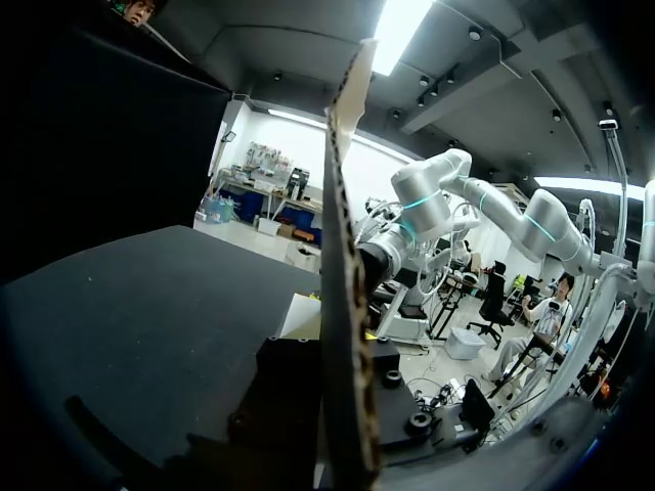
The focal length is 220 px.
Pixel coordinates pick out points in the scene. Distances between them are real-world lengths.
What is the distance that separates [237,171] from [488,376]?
18.042ft

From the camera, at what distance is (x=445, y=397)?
1082mm

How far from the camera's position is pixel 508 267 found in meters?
4.53

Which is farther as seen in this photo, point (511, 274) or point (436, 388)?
point (511, 274)

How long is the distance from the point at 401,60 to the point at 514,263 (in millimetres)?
5826

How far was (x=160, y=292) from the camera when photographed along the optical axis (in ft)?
1.01

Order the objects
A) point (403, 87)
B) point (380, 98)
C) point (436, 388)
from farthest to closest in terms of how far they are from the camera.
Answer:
point (380, 98)
point (403, 87)
point (436, 388)

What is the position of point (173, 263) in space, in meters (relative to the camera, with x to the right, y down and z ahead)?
(-0.377, 0.057, 0.423)

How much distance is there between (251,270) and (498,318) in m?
3.23

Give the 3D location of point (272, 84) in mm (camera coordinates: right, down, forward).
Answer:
(-1294, -3577, 3901)

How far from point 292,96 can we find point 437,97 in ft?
10.13

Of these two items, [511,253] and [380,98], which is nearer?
[380,98]

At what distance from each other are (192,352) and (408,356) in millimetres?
1891

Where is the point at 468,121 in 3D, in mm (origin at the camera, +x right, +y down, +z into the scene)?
(2565, -2196, 2932)

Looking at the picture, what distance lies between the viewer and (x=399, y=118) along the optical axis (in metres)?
4.08

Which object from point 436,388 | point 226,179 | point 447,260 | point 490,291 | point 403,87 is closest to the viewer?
point 436,388

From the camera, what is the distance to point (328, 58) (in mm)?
2724

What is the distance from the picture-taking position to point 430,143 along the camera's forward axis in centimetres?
421.7

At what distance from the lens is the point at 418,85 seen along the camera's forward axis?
104.33 inches

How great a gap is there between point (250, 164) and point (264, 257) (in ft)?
15.30

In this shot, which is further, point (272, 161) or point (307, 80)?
point (272, 161)

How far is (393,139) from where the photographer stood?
4.22 m

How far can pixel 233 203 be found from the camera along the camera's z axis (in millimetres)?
3827
